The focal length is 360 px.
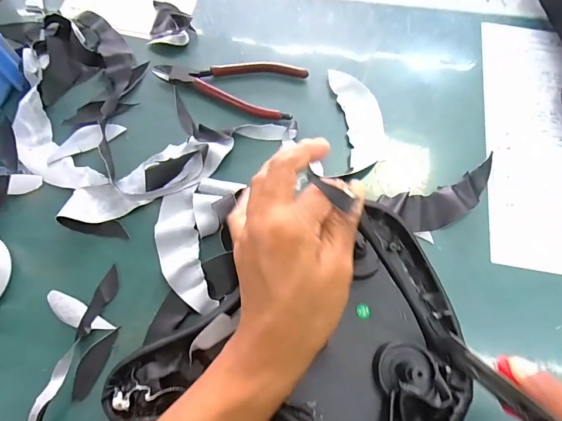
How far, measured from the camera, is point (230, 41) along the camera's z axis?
1.351 feet

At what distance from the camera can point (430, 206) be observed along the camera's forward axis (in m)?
0.336

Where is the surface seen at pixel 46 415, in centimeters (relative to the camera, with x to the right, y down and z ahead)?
(-17.1, 15.0, 26.1)

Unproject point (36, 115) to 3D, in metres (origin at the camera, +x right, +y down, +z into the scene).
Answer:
(-0.250, -0.097, 0.366)

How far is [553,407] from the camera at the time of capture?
19.2cm

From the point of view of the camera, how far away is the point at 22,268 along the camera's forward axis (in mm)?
319

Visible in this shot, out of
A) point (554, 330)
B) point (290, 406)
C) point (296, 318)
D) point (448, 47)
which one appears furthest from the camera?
point (448, 47)

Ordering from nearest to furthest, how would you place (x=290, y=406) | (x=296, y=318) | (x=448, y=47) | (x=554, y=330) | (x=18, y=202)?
1. (x=296, y=318)
2. (x=290, y=406)
3. (x=554, y=330)
4. (x=18, y=202)
5. (x=448, y=47)

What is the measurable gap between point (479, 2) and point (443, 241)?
326 mm

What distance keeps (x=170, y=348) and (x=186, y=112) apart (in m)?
0.236

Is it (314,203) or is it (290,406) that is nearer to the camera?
(314,203)

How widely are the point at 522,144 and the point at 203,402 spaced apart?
37.9 cm

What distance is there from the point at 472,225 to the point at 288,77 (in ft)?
0.789

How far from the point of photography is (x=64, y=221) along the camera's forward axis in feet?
1.047

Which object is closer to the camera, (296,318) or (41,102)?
(296,318)

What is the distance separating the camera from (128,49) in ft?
1.286

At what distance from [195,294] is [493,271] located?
0.265 meters

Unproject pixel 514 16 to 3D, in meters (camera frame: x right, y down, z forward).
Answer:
(0.291, -0.243, 0.445)

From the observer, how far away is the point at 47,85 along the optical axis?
0.373m

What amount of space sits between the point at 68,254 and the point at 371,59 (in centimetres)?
37.0

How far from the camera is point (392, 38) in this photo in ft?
1.372

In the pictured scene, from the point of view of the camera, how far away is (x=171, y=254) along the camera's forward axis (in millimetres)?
316

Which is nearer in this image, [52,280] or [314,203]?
[314,203]
